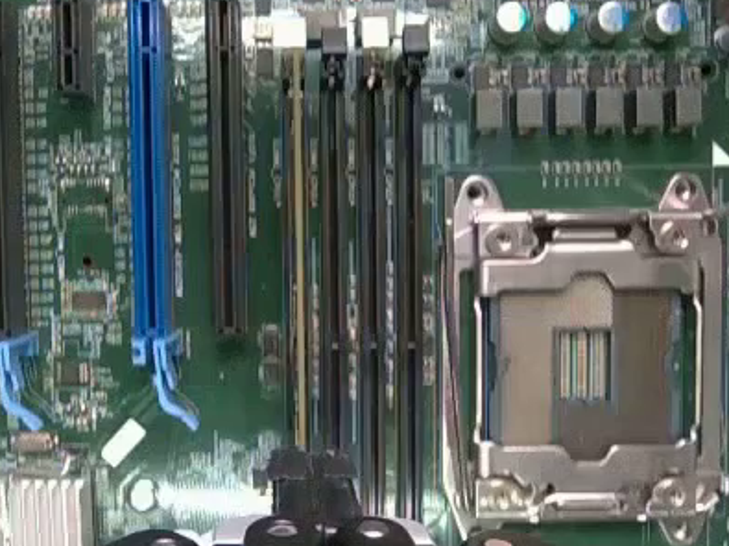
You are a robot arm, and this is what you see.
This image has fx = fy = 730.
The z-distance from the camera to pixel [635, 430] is 8.3 in.
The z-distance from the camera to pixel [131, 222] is 7.5 in.
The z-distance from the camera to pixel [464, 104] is 7.9 in.
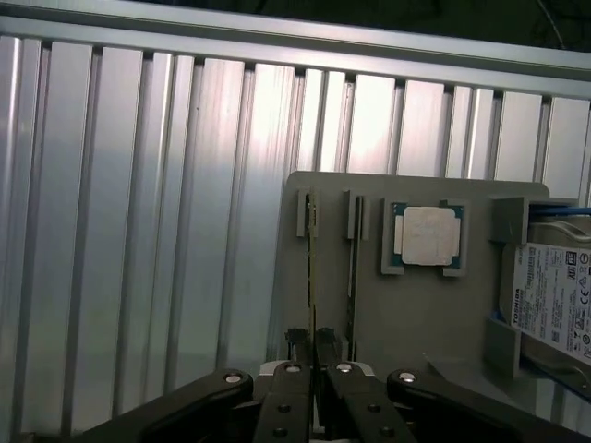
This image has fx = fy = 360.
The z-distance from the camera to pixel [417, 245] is 10.5 in.
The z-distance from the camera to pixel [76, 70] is 11.1 in.
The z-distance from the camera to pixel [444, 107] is 11.4 in.
